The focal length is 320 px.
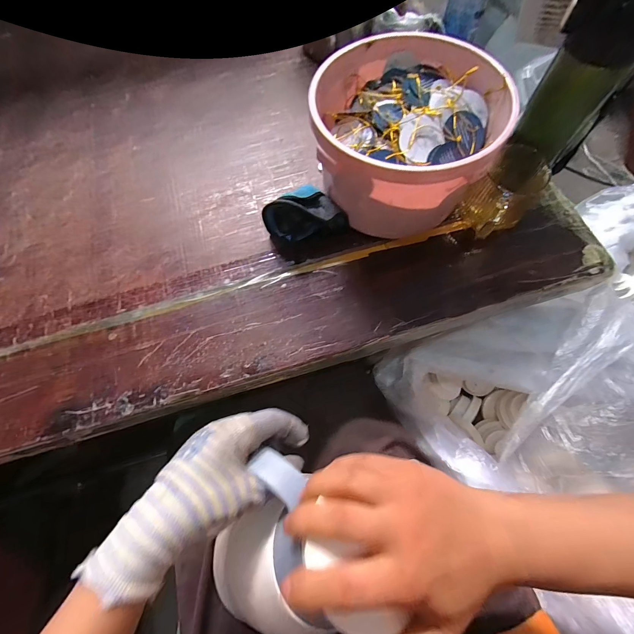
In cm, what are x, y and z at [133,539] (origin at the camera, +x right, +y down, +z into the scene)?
(-12.2, 14.8, 21.0)

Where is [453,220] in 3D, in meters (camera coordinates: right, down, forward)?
(0.188, -0.134, 0.438)

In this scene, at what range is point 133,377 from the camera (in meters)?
0.386

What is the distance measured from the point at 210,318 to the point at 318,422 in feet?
0.790

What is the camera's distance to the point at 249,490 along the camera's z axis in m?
0.238

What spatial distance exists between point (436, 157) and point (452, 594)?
15.30 inches

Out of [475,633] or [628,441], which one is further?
[628,441]

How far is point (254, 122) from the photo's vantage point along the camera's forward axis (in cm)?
54.1

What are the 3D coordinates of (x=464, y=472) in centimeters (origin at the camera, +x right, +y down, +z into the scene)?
(19.7, 20.8, 42.2)

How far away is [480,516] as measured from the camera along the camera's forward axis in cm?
20.5

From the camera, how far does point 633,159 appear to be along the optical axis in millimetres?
1486

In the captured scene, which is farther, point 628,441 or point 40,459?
point 40,459

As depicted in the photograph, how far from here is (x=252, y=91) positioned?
57.4 centimetres

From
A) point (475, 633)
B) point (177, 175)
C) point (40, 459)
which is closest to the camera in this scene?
point (475, 633)

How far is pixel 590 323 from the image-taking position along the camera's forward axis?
0.412 metres

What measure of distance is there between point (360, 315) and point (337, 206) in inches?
5.84

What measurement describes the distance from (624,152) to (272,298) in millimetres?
2021

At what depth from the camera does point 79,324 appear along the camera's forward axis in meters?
0.416

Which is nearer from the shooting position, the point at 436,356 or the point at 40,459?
the point at 436,356

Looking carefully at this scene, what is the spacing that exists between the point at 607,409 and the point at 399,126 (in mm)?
414

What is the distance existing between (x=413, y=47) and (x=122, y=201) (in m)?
0.463

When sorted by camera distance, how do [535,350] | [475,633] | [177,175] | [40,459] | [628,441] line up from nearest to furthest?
[475,633]
[628,441]
[535,350]
[177,175]
[40,459]

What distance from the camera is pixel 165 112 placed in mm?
563
